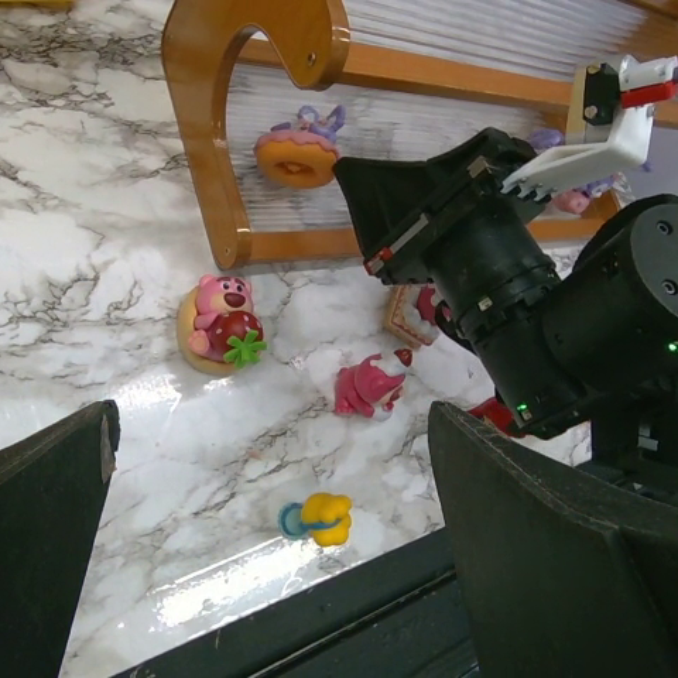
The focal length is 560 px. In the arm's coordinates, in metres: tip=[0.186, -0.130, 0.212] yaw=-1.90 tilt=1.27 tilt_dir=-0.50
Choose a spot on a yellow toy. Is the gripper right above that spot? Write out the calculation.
Yellow toy: at (324, 516)
Going straight down, the gripper lands at: (115, 484)
Error right in the picture ≈ 0.110 m
Error up in the picture ≈ -0.017 m
Picture right, in the arm's axes = (cos(yaw), sin(yaw)) = (cos(-1.90), sin(-1.90)) = (-0.323, -0.946)
Picture up, in the arm's axes = (-sin(yaw), cos(yaw)) = (0.946, -0.323)
Move = error right · picture right + error up · picture up = 0.110 · (-0.323, -0.946) + (-0.017) · (0.946, -0.323) = (-0.052, -0.099) m
New position = tip + move = (0.186, -0.130) + (-0.052, -0.099) = (0.134, -0.229) m
Distance to move = √((-0.052)² + (-0.099)²) = 0.112 m
Lined up (within 0.02 m)? 0.112 ≥ 0.02, so no
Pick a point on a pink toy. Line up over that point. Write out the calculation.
Pink toy: at (367, 387)
Going straight down, the gripper lands at: (115, 484)
Error right in the picture ≈ 0.150 m
Error up in the picture ≈ 0.067 m
Picture right, in the arm's axes = (cos(yaw), sin(yaw)) = (cos(-1.90), sin(-1.90)) = (-0.323, -0.946)
Picture up, in the arm's axes = (-sin(yaw), cos(yaw)) = (0.946, -0.323)
Move = error right · picture right + error up · picture up = 0.150 · (-0.323, -0.946) + 0.067 · (0.946, -0.323) = (0.015, -0.164) m
New position = tip + move = (0.186, -0.130) + (0.015, -0.164) = (0.201, -0.294) m
Distance to move = √(0.015² + (-0.164)²) = 0.165 m
Lined up before the move (within 0.02 m)? 0.165 ≥ 0.02, so no
